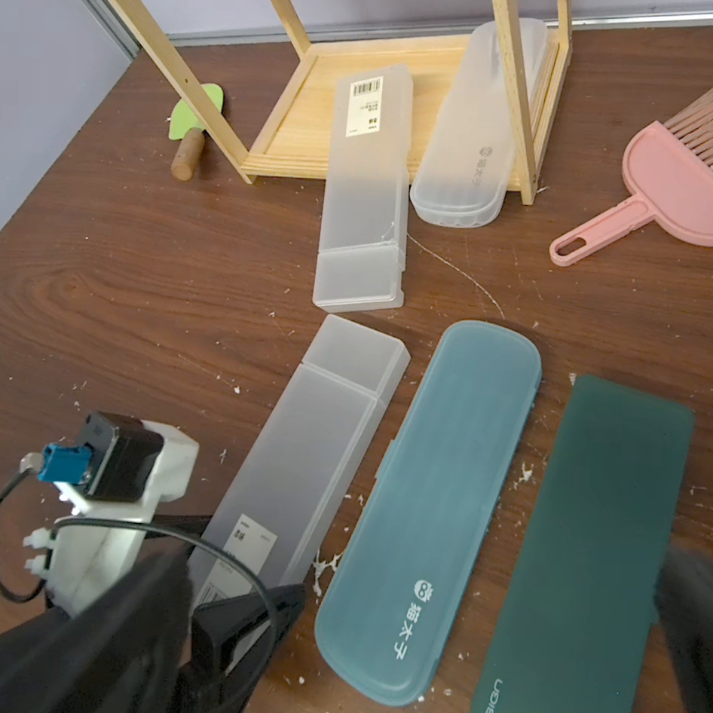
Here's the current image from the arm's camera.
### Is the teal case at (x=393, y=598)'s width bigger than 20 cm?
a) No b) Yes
a

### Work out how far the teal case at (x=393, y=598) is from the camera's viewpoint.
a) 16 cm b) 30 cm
b

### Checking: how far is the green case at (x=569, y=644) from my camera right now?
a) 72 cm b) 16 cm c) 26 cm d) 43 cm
c

